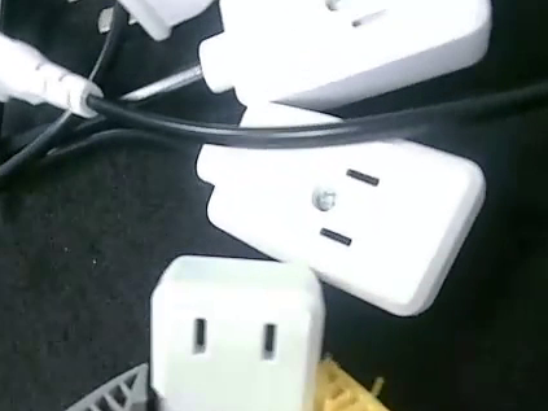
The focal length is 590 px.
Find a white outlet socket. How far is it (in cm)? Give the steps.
Pixel: (239, 392)
Edges: (150, 388), (314, 401)
Apparent size = sqrt((314 - 150)^2 + (401 - 388)^2) = 165 px
Physical size ≈ 3.2 cm
Distance from the camera = focal length * physical size / apparent size = 590 * 3.2 / 165 = 11.4 cm
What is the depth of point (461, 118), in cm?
11.2
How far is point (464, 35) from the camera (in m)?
0.11
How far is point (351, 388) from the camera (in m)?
0.12
